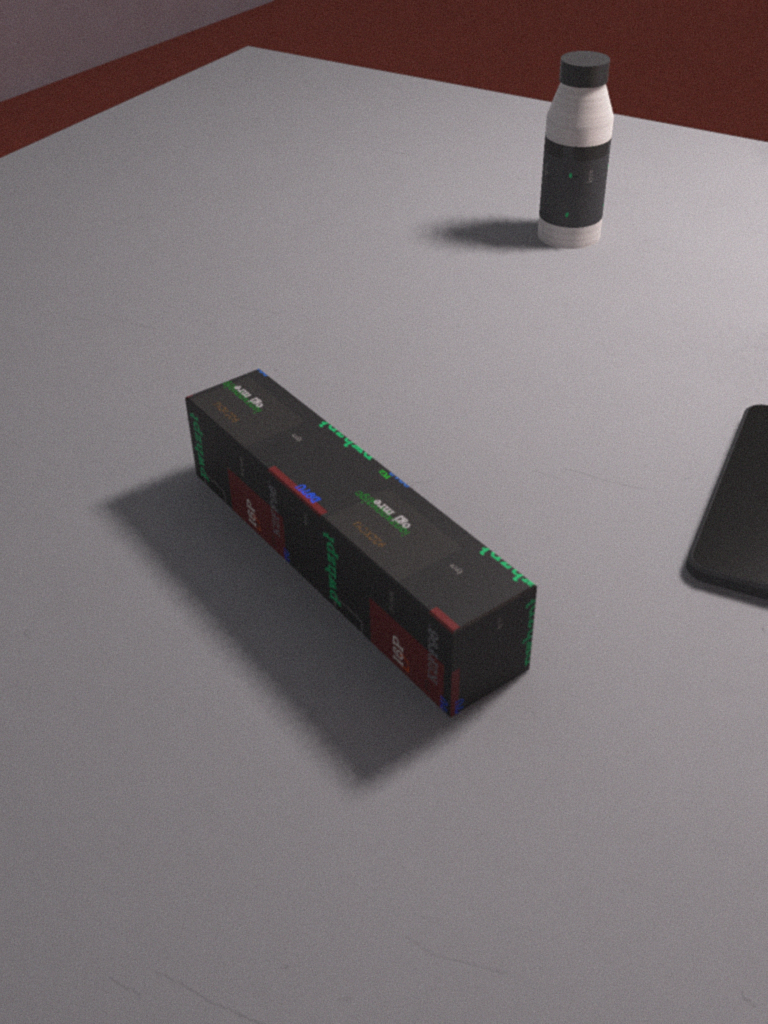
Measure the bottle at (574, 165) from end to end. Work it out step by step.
Physical size ~ 12.1 cm
Edge pixels: (566, 248), (586, 51)
Size in the image = sqrt((586 - 566)**2 + (248 - 51)**2) = 198 px
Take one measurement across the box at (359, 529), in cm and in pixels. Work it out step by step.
Physical size ~ 6.2 cm
Edge pixels: (310, 582), (404, 483)
Size in the image = sqrt((404 - 310)**2 + (582 - 483)**2) = 137 px
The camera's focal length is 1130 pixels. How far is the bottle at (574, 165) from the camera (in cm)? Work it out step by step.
Depth = focal length * physical size / size in the image = 1130 * 12.1 / 198 = 69.1 cm
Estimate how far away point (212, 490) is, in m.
0.552
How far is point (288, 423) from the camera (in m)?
0.514
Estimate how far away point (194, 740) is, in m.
0.433
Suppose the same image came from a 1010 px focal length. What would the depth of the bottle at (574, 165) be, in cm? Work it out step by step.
Depth = focal length * physical size / size in the image = 1010 * 12.1 / 198 = 61.7 cm
